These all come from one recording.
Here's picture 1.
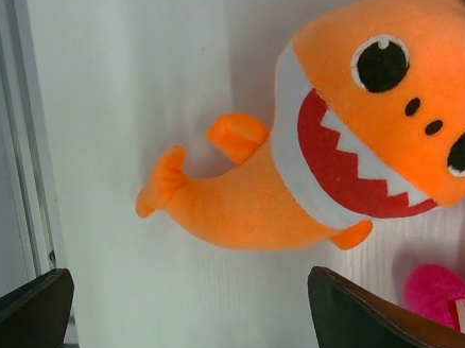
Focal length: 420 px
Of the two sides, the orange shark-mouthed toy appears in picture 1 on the right.
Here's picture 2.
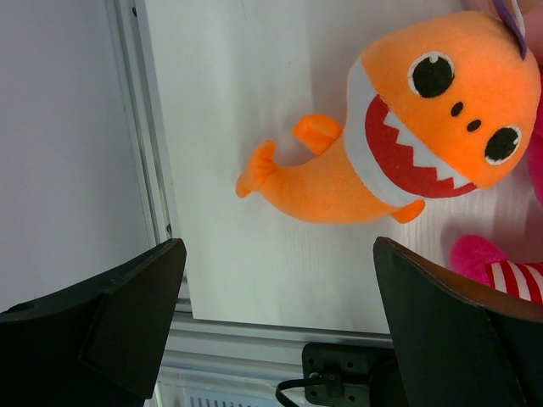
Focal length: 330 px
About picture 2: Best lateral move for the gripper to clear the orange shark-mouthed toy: left.
